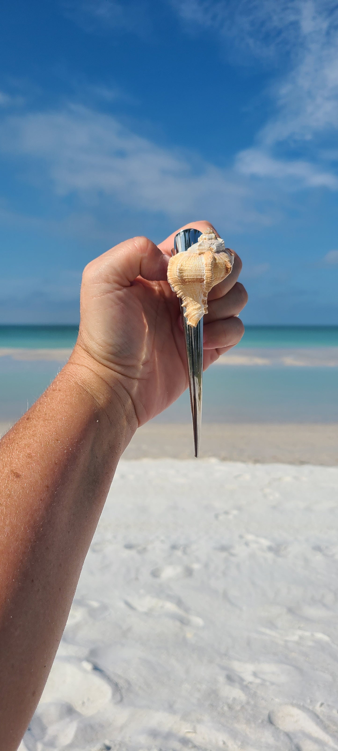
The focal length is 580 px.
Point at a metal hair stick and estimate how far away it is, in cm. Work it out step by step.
Pixel: (193, 345)
Opposite edges: (186, 230), (198, 456)
Size in the image = √((198 - 186)² + (456 - 230)²) = 226 px
True size ≈ 14.9 cm
Depth = focal length · true size / size in the image = 580 · 14.9 / 226 = 38.2 cm
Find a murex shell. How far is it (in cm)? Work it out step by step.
Pixel: (199, 273)
Opposite edges: (187, 322), (213, 231)
Size in the image = √((213 - 187)² + (322 - 231)²) = 95 px
True size ≈ 5.8 cm
Depth = focal length · true size / size in the image = 580 · 5.8 / 95 = 35.4 cm
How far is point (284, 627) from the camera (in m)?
0.518
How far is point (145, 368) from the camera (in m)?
0.422
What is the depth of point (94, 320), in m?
0.397
